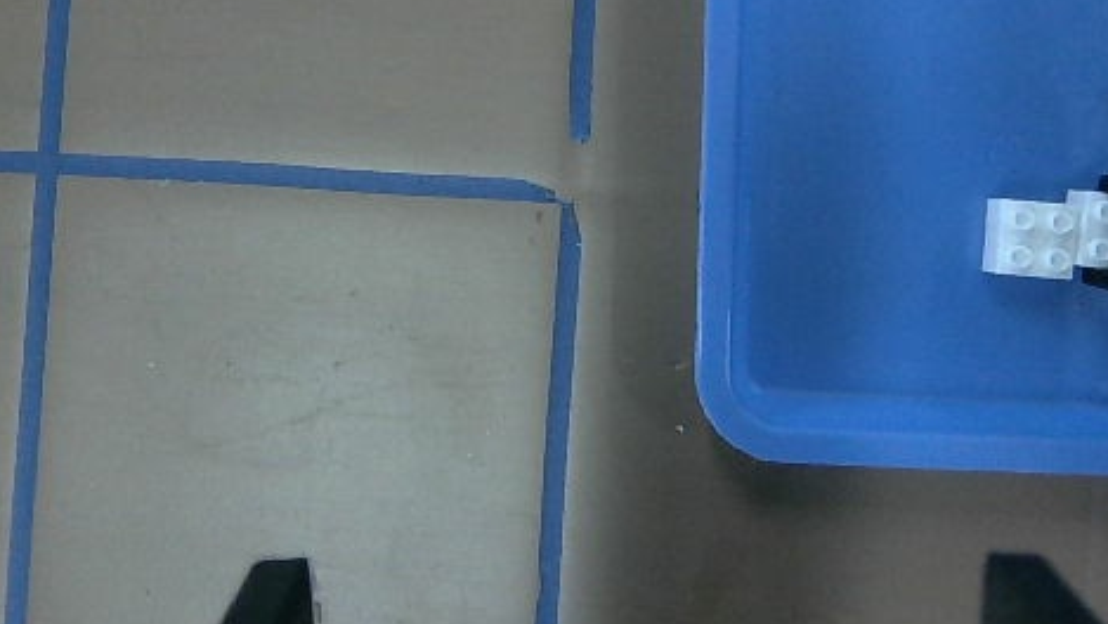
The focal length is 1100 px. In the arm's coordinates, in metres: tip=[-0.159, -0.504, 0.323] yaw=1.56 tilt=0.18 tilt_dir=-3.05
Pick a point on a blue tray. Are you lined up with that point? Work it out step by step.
Blue tray: at (957, 22)
Where the gripper would land: (618, 348)
Gap right in the image ~ 0.154 m
Gap up in the image ~ 0.142 m
Image right, in the arm's axes = (cos(yaw), sin(yaw)) = (cos(1.56), sin(1.56)) = (0.011, 1.000)
Image up, in the arm's axes = (-sin(yaw), cos(yaw)) = (-1.000, 0.011)
Move = gap right * image right + gap up * image up = 0.154 * (0.011, 1.000) + 0.142 * (-1.000, 0.011) = (-0.140, 0.156) m
Goal = tip + move = (-0.159, -0.504) + (-0.140, 0.156) = (-0.299, -0.348) m
Length of the move = sqrt((-0.140)**2 + 0.156**2) = 0.210 m
Lined up (within 0.02 m)? 0.210 >= 0.02, so no
